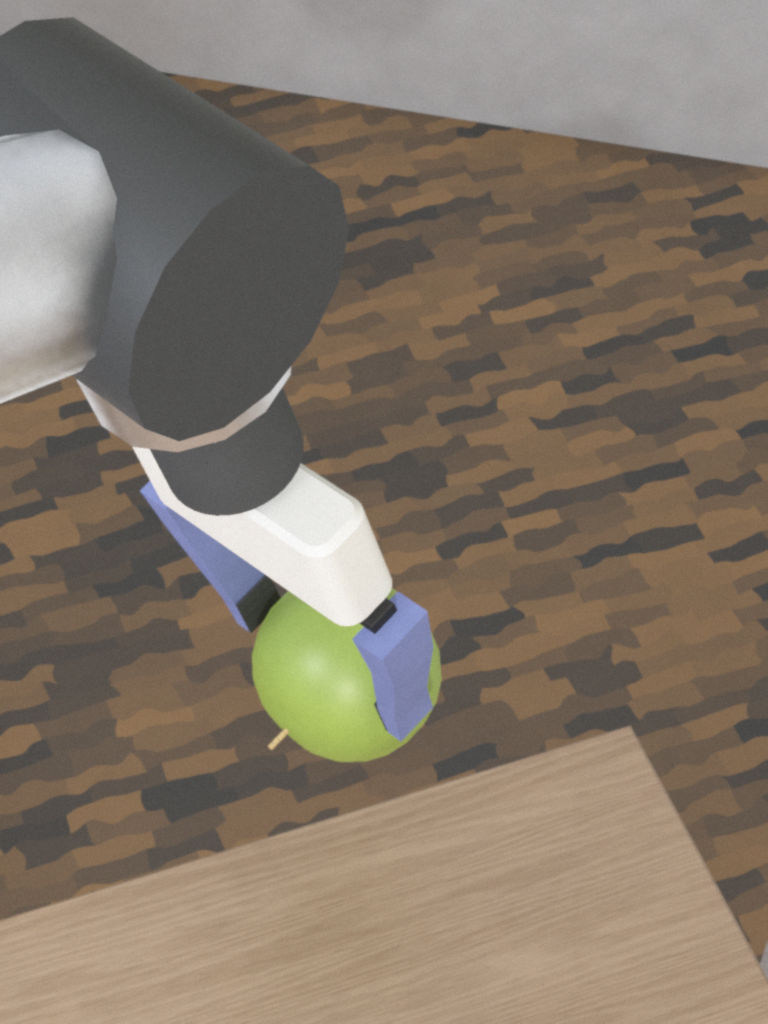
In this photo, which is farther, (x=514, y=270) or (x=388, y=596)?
(x=514, y=270)

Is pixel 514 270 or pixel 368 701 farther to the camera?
pixel 514 270

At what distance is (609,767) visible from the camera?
1002 millimetres

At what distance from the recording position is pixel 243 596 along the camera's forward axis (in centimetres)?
90.0

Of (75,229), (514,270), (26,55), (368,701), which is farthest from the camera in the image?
(514,270)

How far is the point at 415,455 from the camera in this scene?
2358 millimetres

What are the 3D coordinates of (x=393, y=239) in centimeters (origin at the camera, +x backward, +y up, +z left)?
(-257.9, 32.4, -1.1)

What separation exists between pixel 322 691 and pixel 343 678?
1.0cm

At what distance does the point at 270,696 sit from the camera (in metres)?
0.885

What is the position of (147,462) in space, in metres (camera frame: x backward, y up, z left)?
(-0.814, 0.019, 0.089)

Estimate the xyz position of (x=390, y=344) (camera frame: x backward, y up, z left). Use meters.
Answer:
(-2.466, 0.190, -0.007)

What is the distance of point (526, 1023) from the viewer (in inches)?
36.12

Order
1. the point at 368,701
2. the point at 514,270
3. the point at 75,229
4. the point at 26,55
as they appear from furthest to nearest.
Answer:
the point at 514,270, the point at 368,701, the point at 26,55, the point at 75,229

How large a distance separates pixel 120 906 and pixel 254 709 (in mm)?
1188

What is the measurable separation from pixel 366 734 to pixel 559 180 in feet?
6.102

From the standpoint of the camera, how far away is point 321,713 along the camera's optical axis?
871mm

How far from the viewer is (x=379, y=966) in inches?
36.73

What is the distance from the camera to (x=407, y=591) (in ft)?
7.338

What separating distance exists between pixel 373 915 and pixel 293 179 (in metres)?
0.411

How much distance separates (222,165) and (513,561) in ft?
5.417

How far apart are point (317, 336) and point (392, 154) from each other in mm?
329

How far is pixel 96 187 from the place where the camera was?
628 mm

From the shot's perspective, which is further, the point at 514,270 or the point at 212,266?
the point at 514,270
